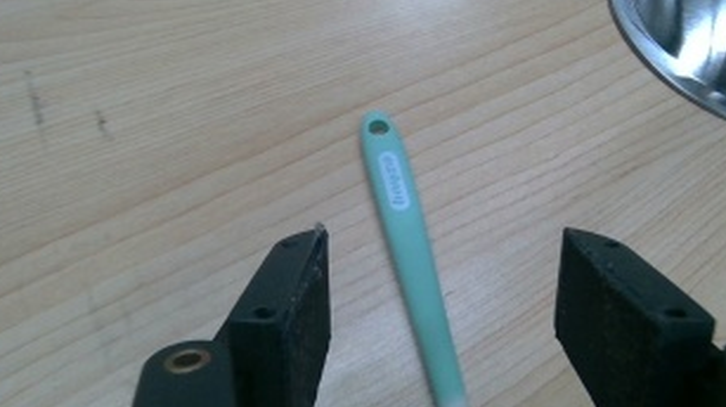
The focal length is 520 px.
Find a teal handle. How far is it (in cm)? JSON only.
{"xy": [384, 154], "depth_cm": 18.5}
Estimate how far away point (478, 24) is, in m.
0.226
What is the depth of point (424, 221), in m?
0.178
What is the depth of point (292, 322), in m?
0.073
